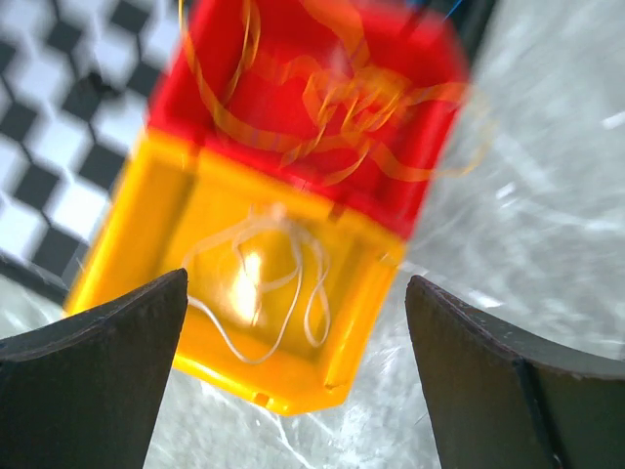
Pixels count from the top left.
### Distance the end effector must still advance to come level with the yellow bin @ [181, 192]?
4.8in

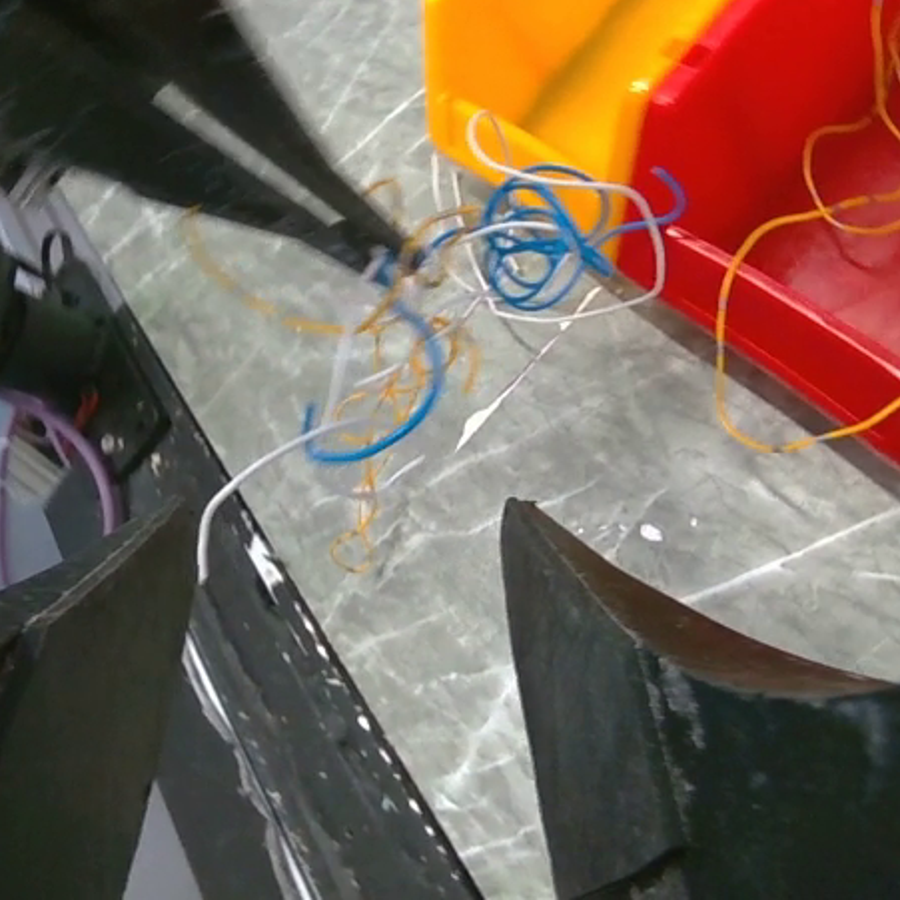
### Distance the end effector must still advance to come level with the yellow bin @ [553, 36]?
10.5in

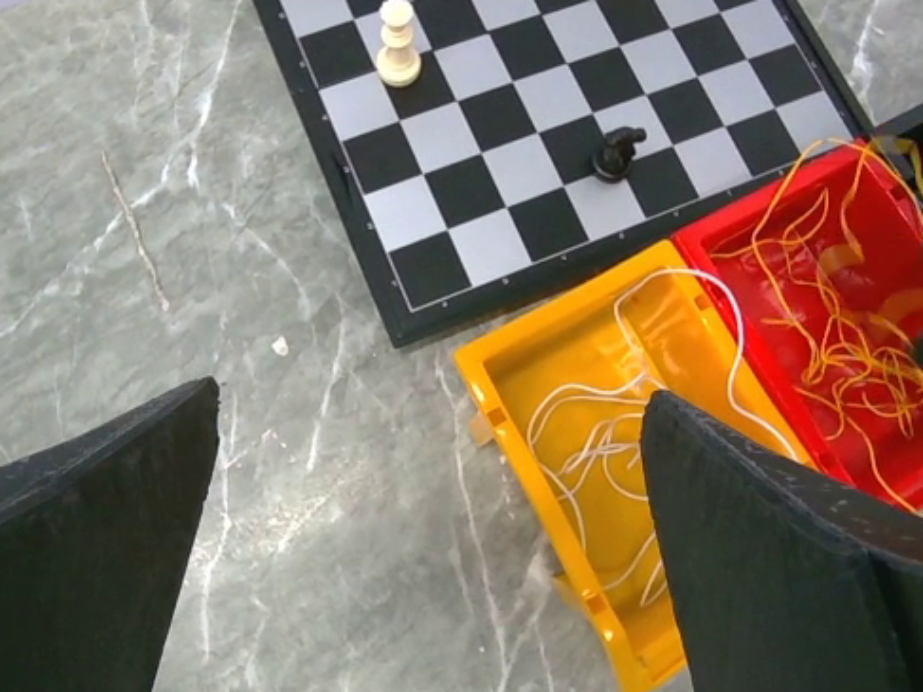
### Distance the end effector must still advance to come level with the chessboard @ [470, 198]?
9.1in

